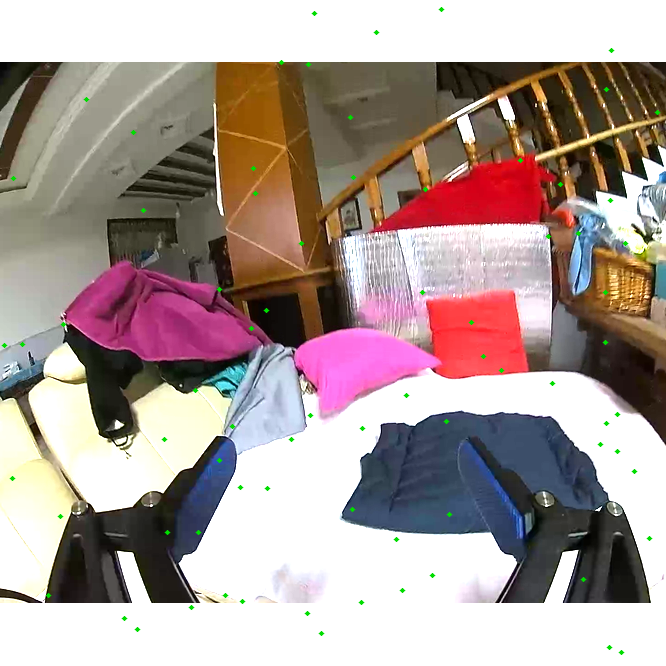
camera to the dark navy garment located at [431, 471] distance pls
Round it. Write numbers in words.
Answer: eighteen inches
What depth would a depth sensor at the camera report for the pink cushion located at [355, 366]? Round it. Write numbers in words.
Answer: thirty-three inches
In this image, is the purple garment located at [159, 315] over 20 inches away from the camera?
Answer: yep
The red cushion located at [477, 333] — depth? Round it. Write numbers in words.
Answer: forty-two inches
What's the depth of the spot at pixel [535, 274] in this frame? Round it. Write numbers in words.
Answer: forty inches
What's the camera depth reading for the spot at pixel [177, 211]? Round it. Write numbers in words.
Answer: one hundred seventy inches
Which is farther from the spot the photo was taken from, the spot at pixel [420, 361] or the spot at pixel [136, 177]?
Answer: the spot at pixel [136, 177]
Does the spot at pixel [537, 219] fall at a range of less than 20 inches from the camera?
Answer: nope
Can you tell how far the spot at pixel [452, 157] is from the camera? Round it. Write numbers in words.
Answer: one hundred thirty-eight inches
